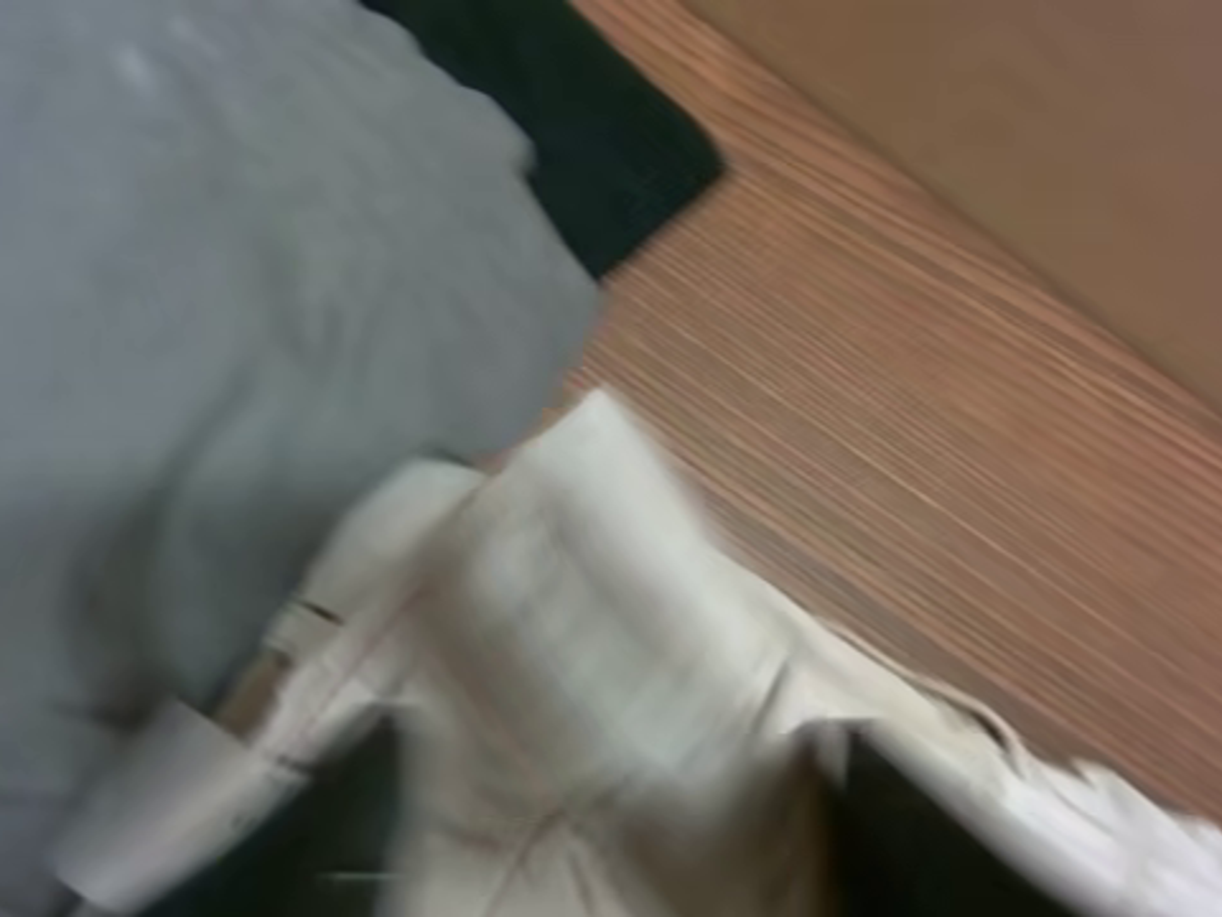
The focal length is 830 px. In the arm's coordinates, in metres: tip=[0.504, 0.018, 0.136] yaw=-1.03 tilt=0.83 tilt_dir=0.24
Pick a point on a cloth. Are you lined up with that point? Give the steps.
Cloth: at (202, 284)
Going straight down, the gripper lands at: (470, 746)
Offset right in the image ~ -0.076 m
Offset up in the image ~ 0.107 m
Image right, in the arm's axes = (cos(yaw), sin(yaw)) = (cos(-1.03), sin(-1.03)) = (0.515, -0.857)
Image up, in the arm's axes = (-sin(yaw), cos(yaw)) = (0.857, 0.515)
Move = offset right * image right + offset up * image up = -0.076 * (0.515, -0.857) + 0.107 * (0.857, 0.515) = (0.053, 0.120) m
New position = tip + move = (0.504, 0.018) + (0.053, 0.120) = (0.557, 0.138) m
Length of the move = sqrt(0.053**2 + 0.120**2) = 0.131 m
Lined up (within 0.02 m)? 0.131 >= 0.02, so no
